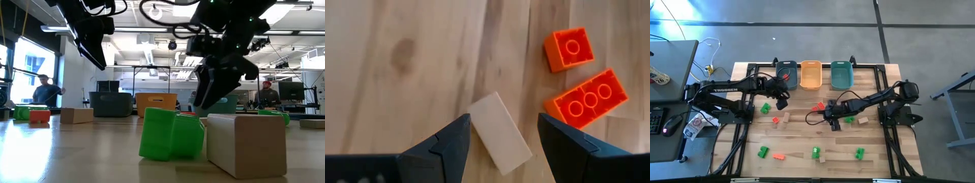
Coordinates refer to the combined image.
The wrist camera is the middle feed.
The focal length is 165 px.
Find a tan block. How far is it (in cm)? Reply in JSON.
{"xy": [499, 133], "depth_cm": 13.3}
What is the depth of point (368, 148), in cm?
12.9
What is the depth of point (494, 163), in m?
0.131
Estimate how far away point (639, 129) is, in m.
0.165
